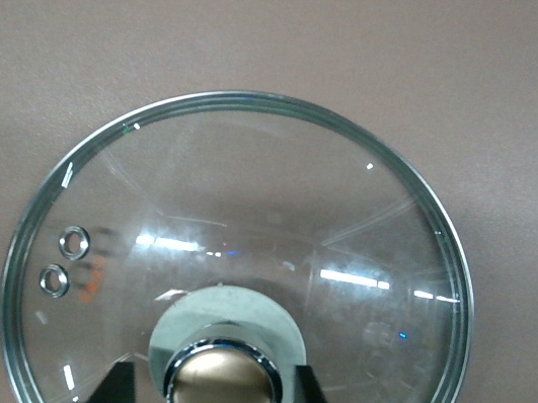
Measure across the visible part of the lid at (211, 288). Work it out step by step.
Real size ≈ 24.1 cm
Opposite edges: (1, 288), (470, 288)
Size in pixels = 470 - 1 = 469 px
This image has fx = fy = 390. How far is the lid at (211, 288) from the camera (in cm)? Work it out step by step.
Distance = focal length * real size / size in pixels = 390 * 24.1 / 469 = 20.0 cm
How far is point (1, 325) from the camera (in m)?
0.203
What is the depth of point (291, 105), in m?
0.189
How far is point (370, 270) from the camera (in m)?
0.201
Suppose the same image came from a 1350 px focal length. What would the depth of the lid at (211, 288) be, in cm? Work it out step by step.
Distance = focal length * real size / size in pixels = 1350 * 24.1 / 469 = 69.4 cm
